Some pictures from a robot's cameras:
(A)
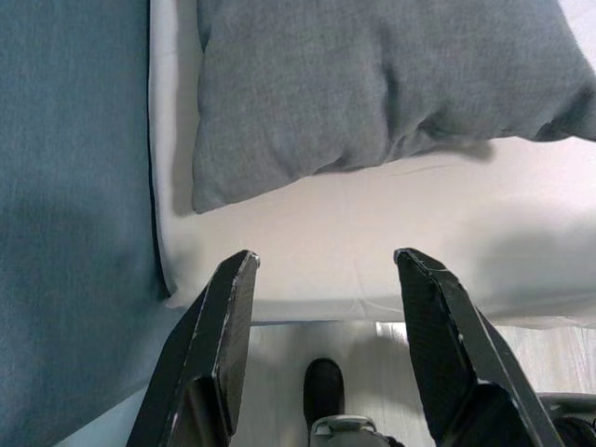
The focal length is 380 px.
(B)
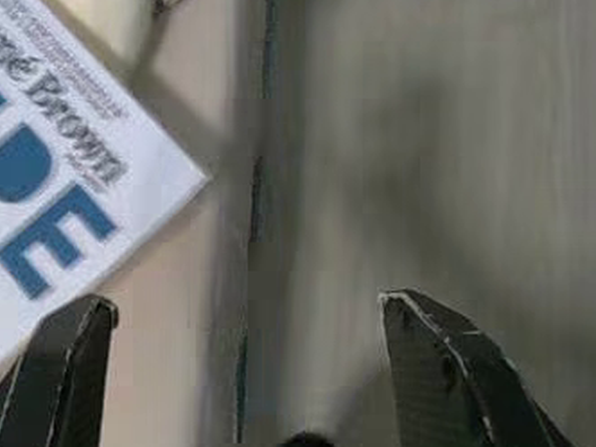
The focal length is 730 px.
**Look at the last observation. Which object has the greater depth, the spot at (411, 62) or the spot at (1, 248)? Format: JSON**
{"answer": "spot at (411, 62)"}

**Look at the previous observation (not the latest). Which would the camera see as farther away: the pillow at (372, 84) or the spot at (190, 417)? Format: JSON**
{"answer": "pillow at (372, 84)"}

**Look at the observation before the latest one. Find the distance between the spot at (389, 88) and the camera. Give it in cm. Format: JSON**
{"answer_cm": 23.2}

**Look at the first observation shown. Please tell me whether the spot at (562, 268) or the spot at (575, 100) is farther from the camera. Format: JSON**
{"answer": "spot at (562, 268)"}

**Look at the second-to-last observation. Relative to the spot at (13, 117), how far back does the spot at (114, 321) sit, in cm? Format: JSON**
{"answer_cm": 7.6}

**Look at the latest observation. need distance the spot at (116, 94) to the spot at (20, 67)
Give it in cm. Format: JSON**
{"answer_cm": 4.0}

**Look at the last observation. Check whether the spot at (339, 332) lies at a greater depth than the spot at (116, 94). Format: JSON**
{"answer": true}

